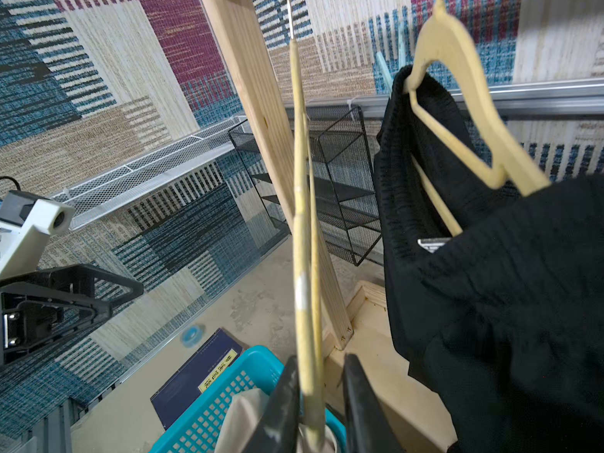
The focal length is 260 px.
Of the spot at pixel 148,99 and the spot at pixel 432,49, the one nearer the lens is the spot at pixel 432,49.
The picture puts the spot at pixel 413,403 at a depth of 16.5 inches.
From the viewpoint of this photo, the spot at pixel 98,16 is 21.7 inches away.
From the viewpoint of this photo, the spot at pixel 182,319 is 32.2 inches away.
The direct distance between the spot at pixel 432,49 and the spot at pixel 98,16 works out to 27.0 inches.
Depth comparison of the spot at pixel 193,141 and the spot at pixel 19,157: the farther is the spot at pixel 193,141.
